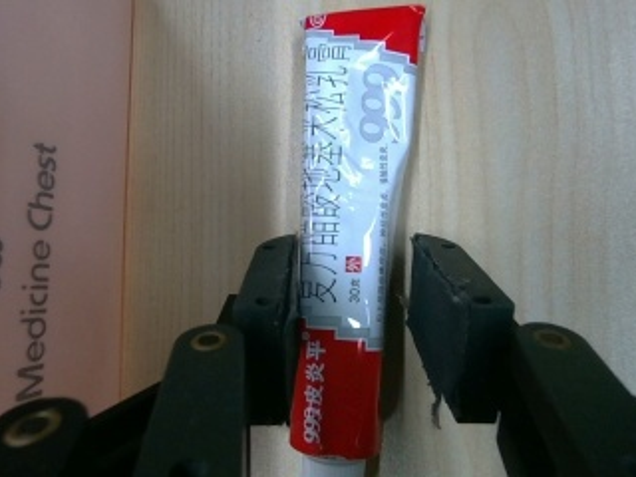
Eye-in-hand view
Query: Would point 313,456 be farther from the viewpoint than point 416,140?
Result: No.
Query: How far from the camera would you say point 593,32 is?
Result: 4.3 inches.
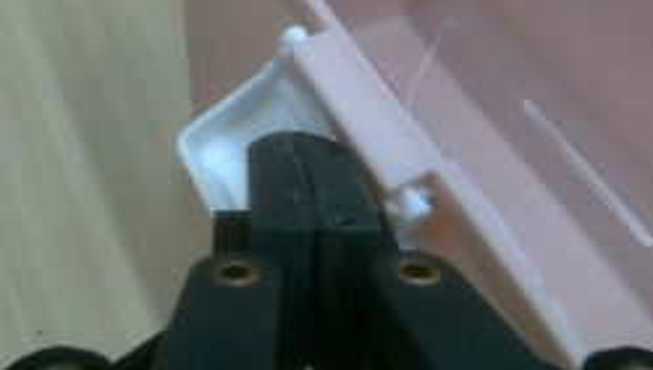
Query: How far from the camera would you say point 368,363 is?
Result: 2.9 inches.
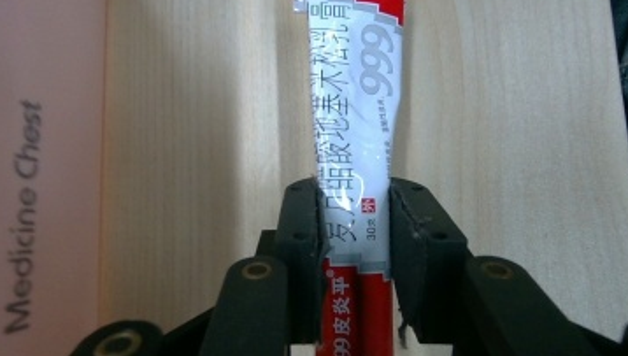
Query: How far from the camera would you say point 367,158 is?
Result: 3.6 inches.
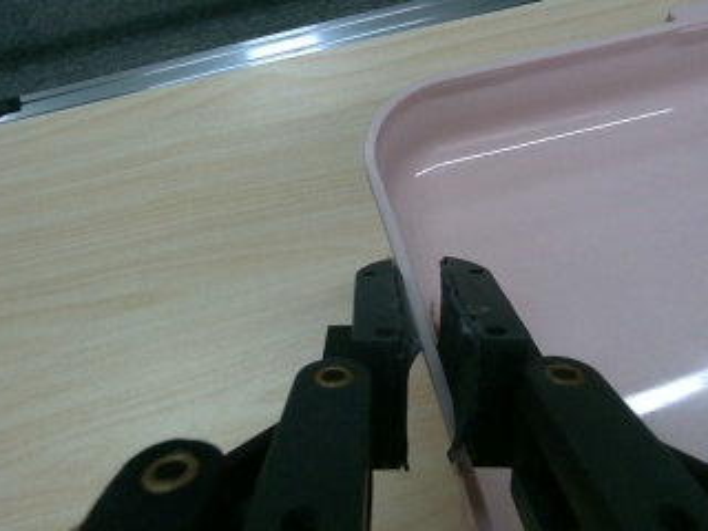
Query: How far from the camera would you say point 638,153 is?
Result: 7.1 inches.
